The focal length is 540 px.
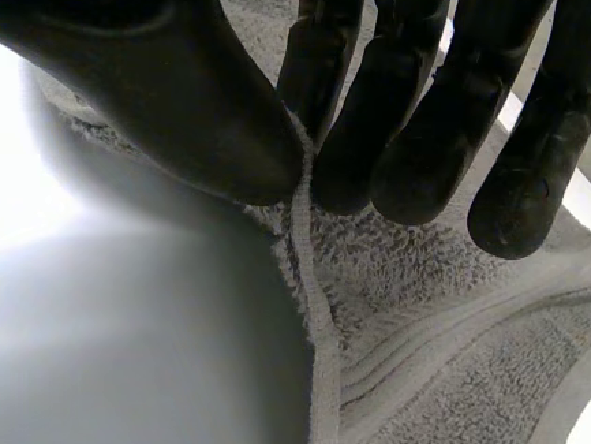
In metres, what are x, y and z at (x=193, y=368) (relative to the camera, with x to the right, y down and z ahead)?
(-0.027, 0.039, 0.144)

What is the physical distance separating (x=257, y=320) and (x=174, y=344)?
0.03 m

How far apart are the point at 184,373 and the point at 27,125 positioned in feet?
0.29

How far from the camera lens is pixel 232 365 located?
0.491 feet

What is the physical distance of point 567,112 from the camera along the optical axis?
0.356 ft

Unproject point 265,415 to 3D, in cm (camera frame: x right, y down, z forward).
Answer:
(-0.8, 5.3, 14.5)

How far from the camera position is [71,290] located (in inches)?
5.61

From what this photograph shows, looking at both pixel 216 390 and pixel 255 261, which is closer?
pixel 216 390

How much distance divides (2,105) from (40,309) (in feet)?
0.23

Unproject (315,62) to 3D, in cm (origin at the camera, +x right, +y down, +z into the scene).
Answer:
(0.6, -4.2, 14.4)

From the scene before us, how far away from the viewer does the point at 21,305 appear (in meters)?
0.13

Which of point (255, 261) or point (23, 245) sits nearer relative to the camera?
point (23, 245)

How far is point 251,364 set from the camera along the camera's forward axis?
0.500ft

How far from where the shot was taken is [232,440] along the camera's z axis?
0.448ft

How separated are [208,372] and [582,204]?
1.660 ft

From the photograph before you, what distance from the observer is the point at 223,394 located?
0.14m

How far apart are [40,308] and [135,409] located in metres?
0.03

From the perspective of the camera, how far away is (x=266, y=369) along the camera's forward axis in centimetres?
15.3

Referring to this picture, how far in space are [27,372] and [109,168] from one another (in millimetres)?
70

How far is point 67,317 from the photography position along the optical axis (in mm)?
137
